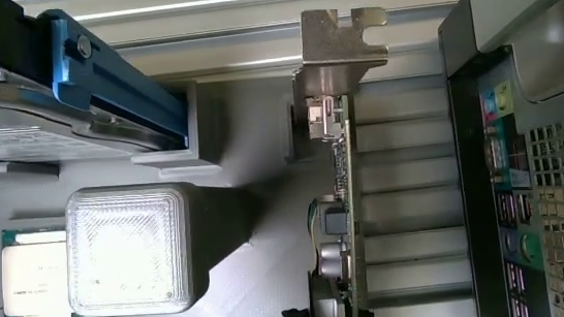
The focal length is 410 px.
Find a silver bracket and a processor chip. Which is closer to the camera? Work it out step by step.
Silver bracket: at (338, 53), depth ≈ 11.3 cm
Processor chip: at (30, 275), depth ≈ 21.6 cm
Depths: 11.3 < 21.6
Closer: silver bracket
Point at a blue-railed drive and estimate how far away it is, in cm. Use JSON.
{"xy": [124, 74], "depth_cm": 13.6}
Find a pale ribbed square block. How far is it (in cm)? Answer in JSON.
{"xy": [128, 249], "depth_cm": 8.9}
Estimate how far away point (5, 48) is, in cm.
9.0
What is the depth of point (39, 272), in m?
0.22
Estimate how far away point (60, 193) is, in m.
0.23
